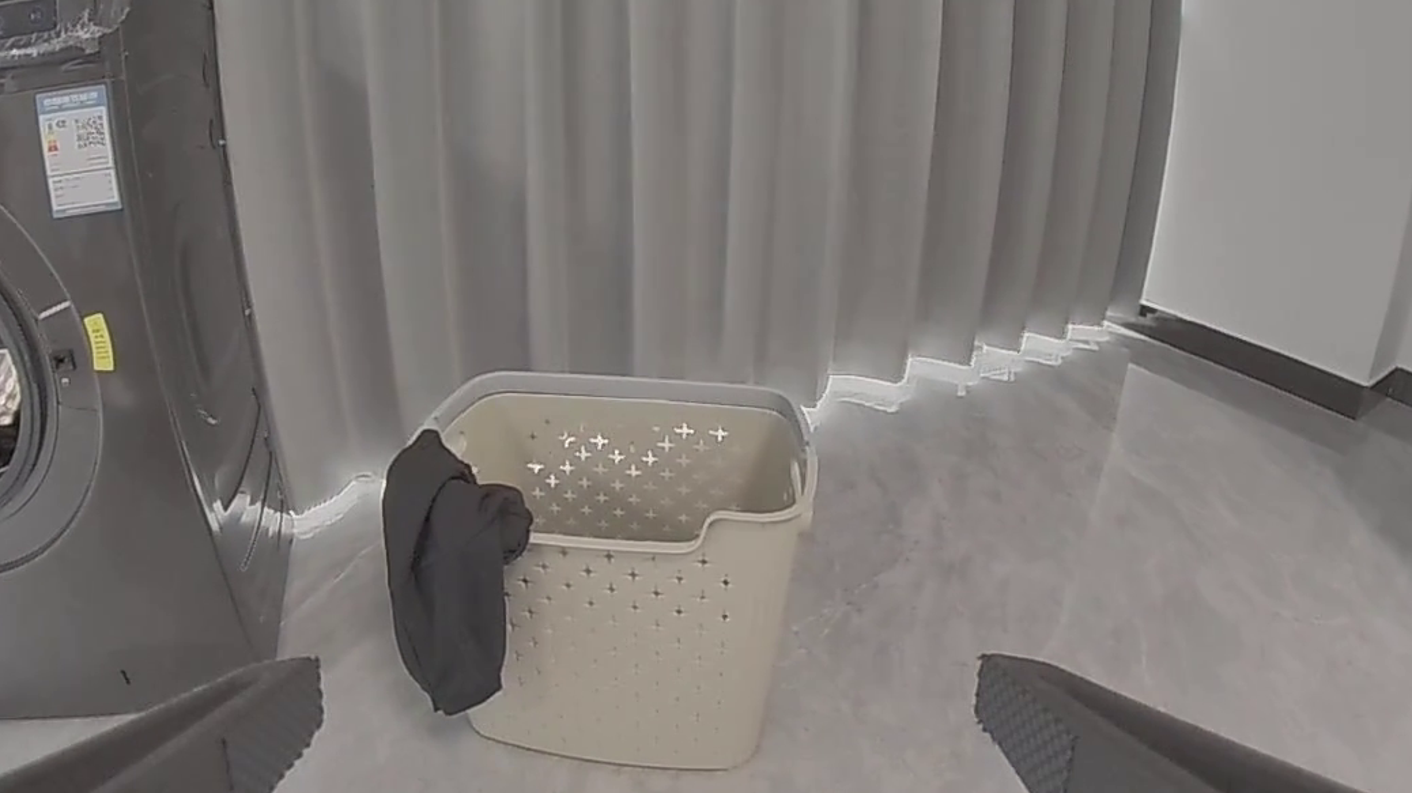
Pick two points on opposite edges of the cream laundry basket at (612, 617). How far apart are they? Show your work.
Real span ~ 41.9 cm
Edges: (603, 762), (629, 380)
Span in pixels = sqrt((629 - 603)**2 + (762 - 380)**2) = 383 px
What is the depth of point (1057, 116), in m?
1.504
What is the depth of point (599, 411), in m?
0.807
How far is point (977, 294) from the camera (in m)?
1.540
